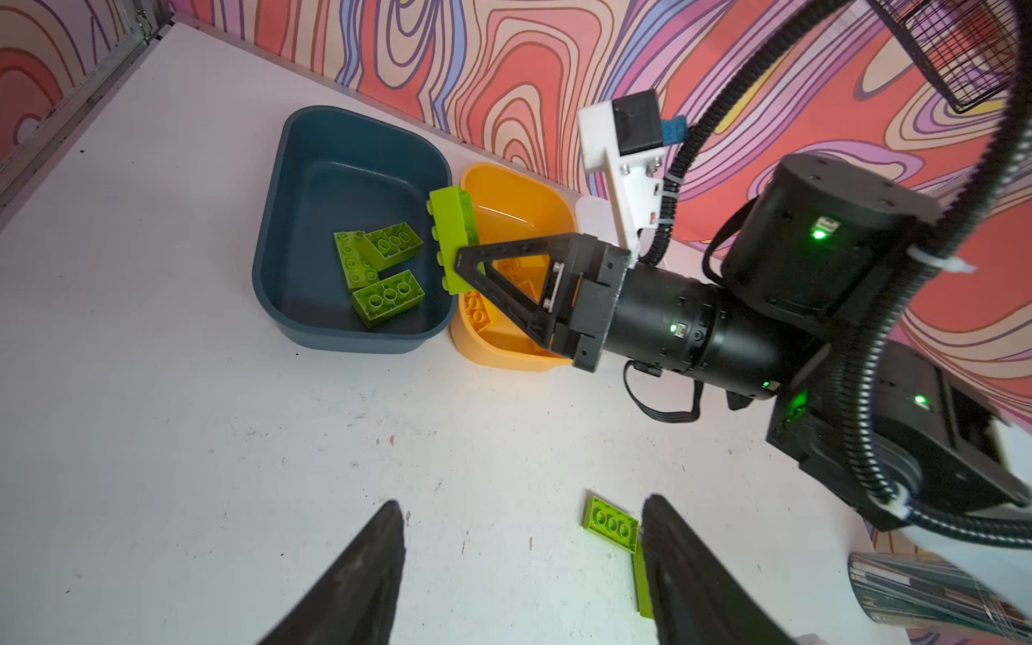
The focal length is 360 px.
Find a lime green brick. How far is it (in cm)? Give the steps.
Position in the image: (360, 274)
Endpoints: (349, 232), (364, 286)
Size in pixels = √((364 − 349)² + (286 − 232)²) = 56 px
Physical size ≈ 6.1 cm
Depth = focal length × physical size ÷ size in pixels = 360 × 6.1 ÷ 56 = 39.2 cm
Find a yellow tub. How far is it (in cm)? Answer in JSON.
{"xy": [521, 209], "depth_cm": 51.7}
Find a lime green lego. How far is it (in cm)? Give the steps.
Position in the image: (395, 294)
Endpoints: (356, 312), (418, 282)
Size in pixels = √((418 − 356)² + (312 − 282)²) = 69 px
Physical size ≈ 7.0 cm
Depth = focal length × physical size ÷ size in pixels = 360 × 7.0 ÷ 69 = 36.5 cm
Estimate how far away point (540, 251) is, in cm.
21.2
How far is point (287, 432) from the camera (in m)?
0.301
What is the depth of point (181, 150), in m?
0.355
